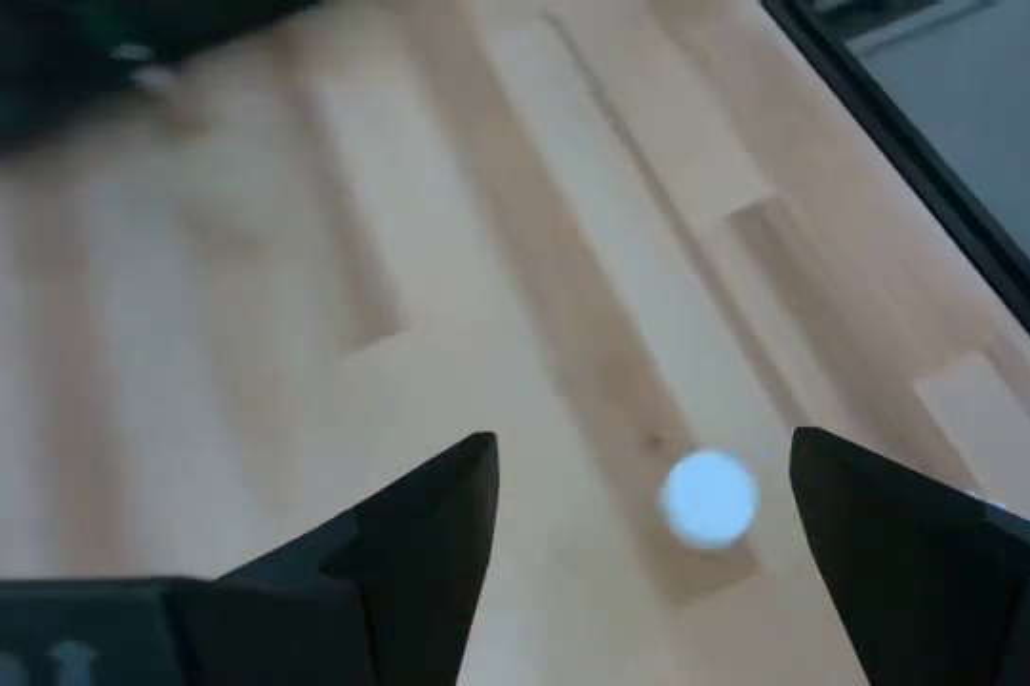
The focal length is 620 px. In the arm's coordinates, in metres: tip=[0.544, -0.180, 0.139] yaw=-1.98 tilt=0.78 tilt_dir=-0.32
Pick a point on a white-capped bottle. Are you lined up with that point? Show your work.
White-capped bottle: at (708, 498)
Where the gripper would land, going straight down: (647, 548)
Gap right in the picture ≈ 0.019 m
Gap up in the picture ≈ 0.007 m
Picture right, in the arm's axes = (cos(yaw), sin(yaw)) = (cos(-1.98), sin(-1.98)) = (-0.398, -0.917)
Picture up, in the arm's axes = (-sin(yaw), cos(yaw)) = (0.917, -0.398)
Move = gap right × picture right + gap up × picture up = 0.019 × (-0.398, -0.917) + 0.007 × (0.917, -0.398) = (-0.001, -0.020) m
New position = tip + move = (0.544, -0.180) + (-0.001, -0.020) = (0.543, -0.200) m
Distance to move = √((-0.001)² + (-0.020)²) = 0.02002 m
Lined up (within 0.02 m)? 0.02002 ≥ 0.02, so no
